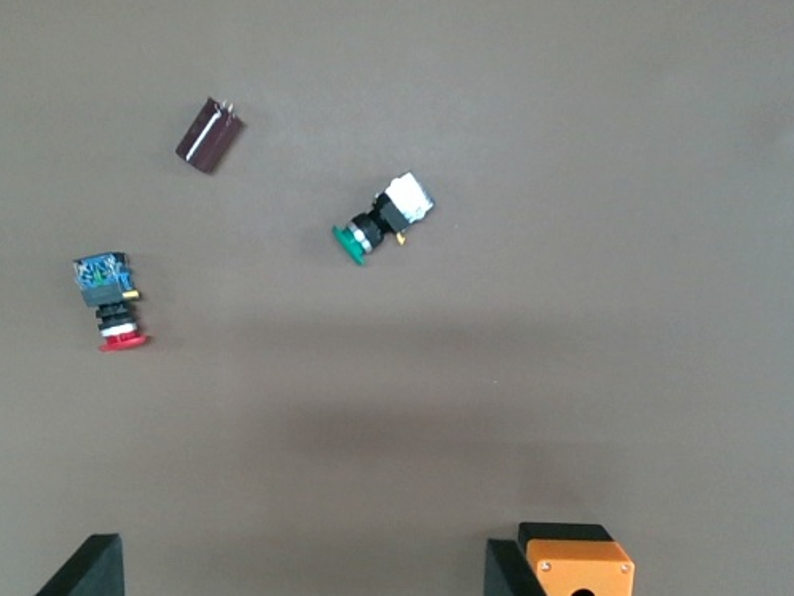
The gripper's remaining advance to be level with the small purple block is 33.7 cm.
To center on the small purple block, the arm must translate left.
